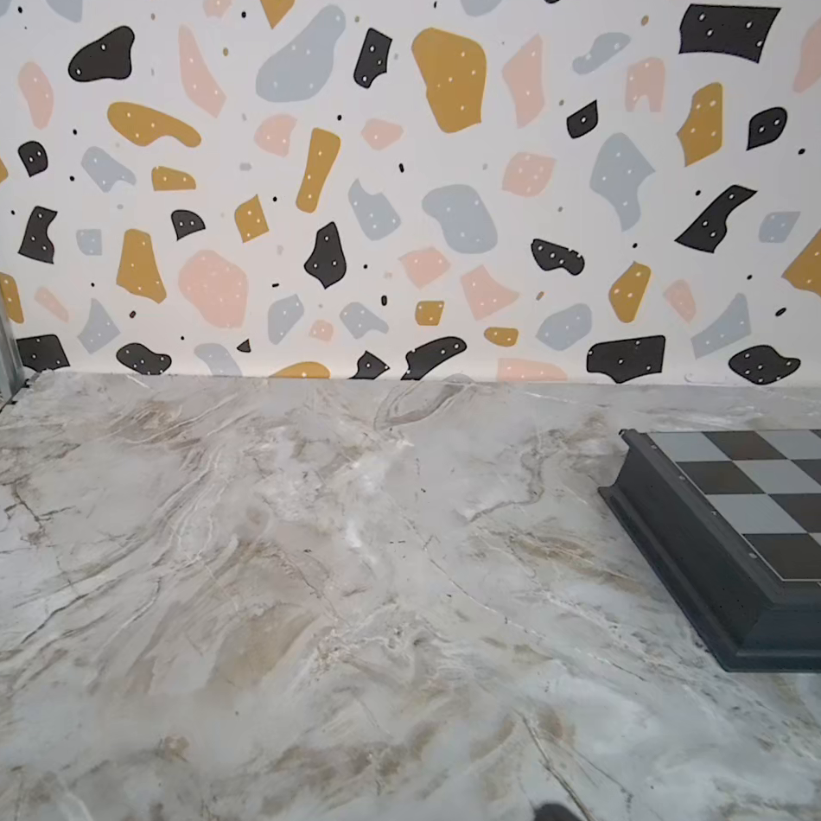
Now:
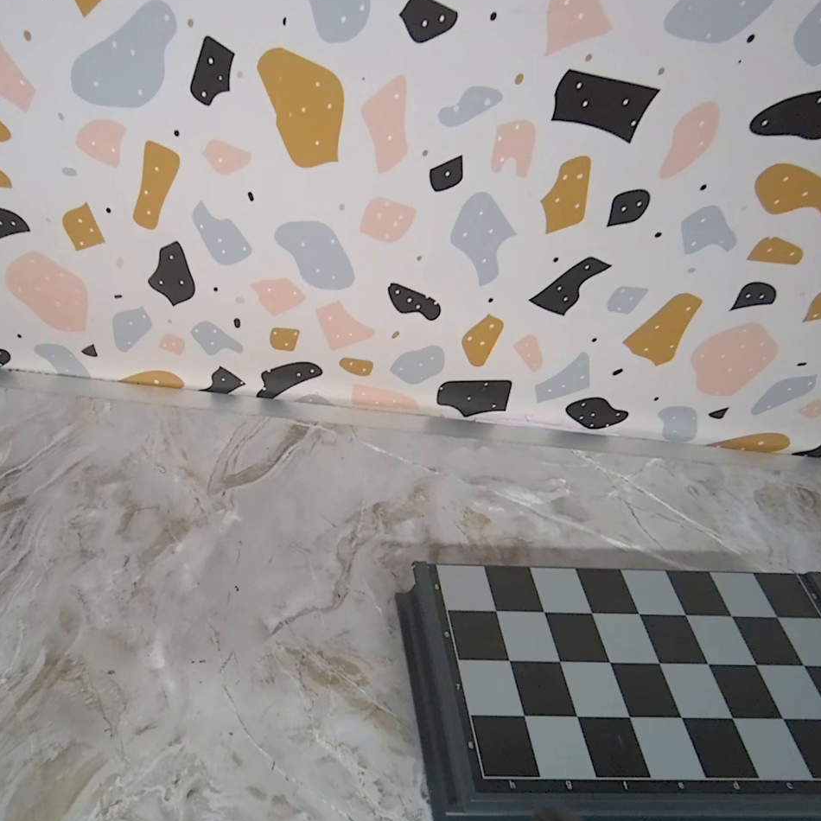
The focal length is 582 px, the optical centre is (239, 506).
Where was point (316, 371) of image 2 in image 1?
[461, 345]
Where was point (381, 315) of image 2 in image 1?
[525, 275]
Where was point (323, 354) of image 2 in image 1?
[468, 326]
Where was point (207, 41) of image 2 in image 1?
[370, 32]
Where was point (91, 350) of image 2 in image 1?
[245, 346]
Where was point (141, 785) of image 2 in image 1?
[359, 635]
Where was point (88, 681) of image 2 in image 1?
[285, 557]
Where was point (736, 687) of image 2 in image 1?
out of view
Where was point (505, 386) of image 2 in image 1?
[659, 343]
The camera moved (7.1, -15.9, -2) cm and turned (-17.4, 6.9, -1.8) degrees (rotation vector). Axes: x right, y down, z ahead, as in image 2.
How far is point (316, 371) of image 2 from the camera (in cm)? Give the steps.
In image 1: (461, 345)
Lens distortion: small, but non-square pixels can throw off triangulation
Depth by eye ≈ 45.2 cm
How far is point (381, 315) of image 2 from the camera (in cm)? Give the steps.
In image 1: (525, 275)
Lens distortion: small, but non-square pixels can throw off triangulation
Depth by eye ≈ 41.2 cm
